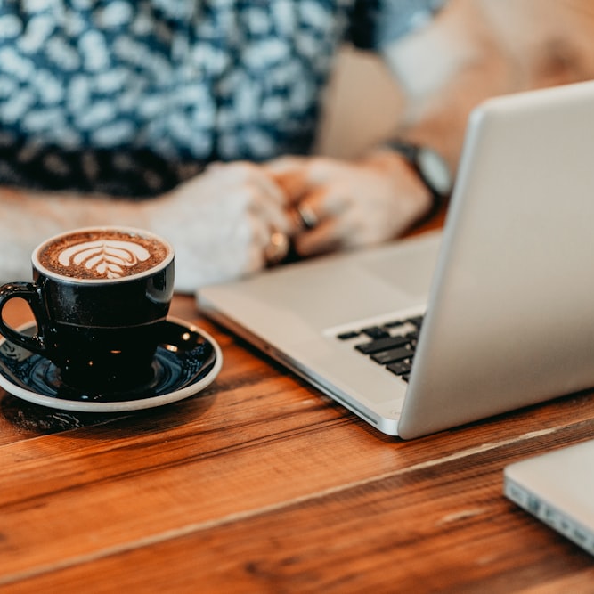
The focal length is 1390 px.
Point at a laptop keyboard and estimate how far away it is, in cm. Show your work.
Pixel: (389, 344)
Endpoints: (337, 337), (415, 346)
Apparent size = sqrt((415 - 337)^2 + (346 - 337)^2) = 79 px
Real size: about 4.9 cm
Depth = focal length * real size / apparent size = 1390 * 4.9 / 79 = 86.2 cm
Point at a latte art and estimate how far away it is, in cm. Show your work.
Pixel: (101, 254)
Endpoints: (37, 256), (171, 252)
Apparent size = sqrt((171 - 37)^2 + (256 - 252)^2) = 134 px
Real size: about 7.9 cm
Depth = focal length * real size / apparent size = 1390 * 7.9 / 134 = 81.9 cm
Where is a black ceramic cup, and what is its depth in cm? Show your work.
Pixel: (94, 305)
Endpoints: (43, 355), (164, 240)
Apparent size = sqrt((164 - 43)^2 + (355 - 240)^2) = 167 px
Real size: about 9.7 cm
Depth = focal length * real size / apparent size = 1390 * 9.7 / 167 = 80.7 cm
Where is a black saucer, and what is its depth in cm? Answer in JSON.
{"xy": [166, 387], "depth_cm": 81.9}
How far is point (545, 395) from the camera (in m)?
0.81
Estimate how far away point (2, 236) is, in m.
1.03
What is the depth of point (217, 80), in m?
1.27
